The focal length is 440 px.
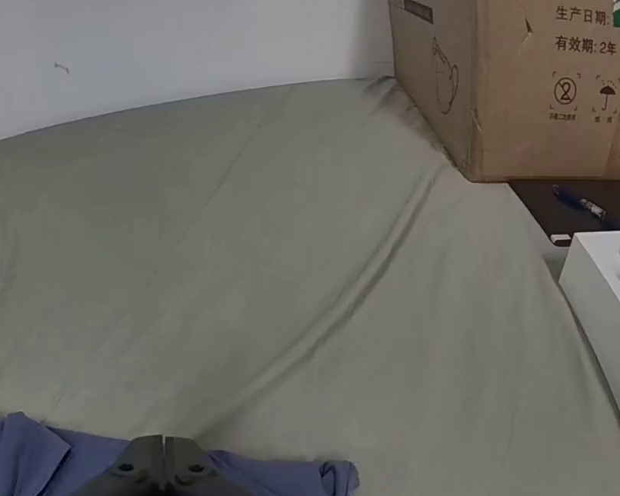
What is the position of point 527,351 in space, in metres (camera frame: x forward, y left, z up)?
(0.388, -0.212, -0.092)

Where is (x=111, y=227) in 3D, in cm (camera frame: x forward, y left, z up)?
(59.7, 29.0, 3.2)

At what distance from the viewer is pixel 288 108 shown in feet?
3.13

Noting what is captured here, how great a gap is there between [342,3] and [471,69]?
597mm

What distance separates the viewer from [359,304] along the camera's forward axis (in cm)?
44.7

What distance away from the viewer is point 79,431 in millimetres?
317

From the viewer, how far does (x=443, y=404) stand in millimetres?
350

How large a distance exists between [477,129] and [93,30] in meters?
1.00

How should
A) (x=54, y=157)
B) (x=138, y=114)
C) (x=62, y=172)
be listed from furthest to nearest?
(x=138, y=114) → (x=54, y=157) → (x=62, y=172)

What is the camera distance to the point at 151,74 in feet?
3.61

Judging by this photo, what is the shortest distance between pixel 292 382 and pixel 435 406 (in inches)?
4.89

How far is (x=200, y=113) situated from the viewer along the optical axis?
99.5 cm

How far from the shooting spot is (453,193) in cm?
61.7

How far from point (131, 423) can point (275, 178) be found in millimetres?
441

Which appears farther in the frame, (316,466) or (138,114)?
(138,114)

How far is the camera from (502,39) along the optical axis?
526mm

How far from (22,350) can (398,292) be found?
1.348 feet

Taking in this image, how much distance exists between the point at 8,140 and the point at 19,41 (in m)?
0.32

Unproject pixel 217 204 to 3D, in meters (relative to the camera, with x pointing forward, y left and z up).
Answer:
(0.623, 0.132, 0.064)

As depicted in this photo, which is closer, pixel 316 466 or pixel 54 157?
pixel 316 466

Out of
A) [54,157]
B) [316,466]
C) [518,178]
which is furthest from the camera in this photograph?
[54,157]

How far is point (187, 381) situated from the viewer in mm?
370

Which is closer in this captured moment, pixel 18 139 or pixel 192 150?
pixel 192 150
